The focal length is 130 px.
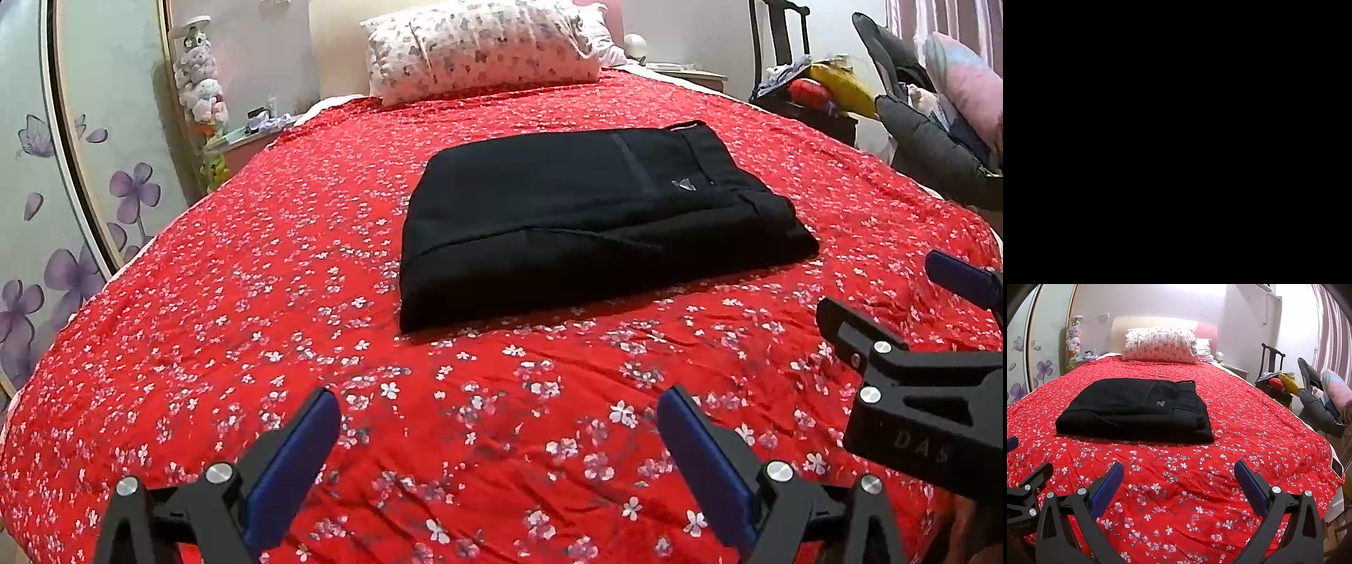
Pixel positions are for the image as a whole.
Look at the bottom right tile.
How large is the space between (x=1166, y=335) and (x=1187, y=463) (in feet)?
3.801

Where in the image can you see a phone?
(1337,467)

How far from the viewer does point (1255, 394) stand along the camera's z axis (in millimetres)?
600

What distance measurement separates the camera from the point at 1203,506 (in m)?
0.131

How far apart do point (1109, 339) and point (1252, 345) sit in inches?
87.93

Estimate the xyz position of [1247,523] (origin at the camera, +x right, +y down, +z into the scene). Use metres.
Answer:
(0.078, 0.114, 0.107)

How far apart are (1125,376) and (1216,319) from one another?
1.771 metres

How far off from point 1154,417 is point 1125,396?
108mm

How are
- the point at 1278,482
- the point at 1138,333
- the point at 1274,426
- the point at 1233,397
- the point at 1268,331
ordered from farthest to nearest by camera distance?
the point at 1268,331 > the point at 1138,333 > the point at 1233,397 > the point at 1274,426 > the point at 1278,482

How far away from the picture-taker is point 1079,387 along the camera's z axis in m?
0.440

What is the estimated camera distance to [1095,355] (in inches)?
54.50

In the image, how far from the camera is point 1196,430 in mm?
232

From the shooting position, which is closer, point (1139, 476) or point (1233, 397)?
point (1139, 476)

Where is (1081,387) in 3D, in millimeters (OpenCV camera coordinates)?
(-413, -154, 437)

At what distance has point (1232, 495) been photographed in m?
0.142

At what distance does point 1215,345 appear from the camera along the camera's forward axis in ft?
5.184

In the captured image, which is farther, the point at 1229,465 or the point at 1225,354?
the point at 1225,354

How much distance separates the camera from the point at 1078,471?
0.411 ft
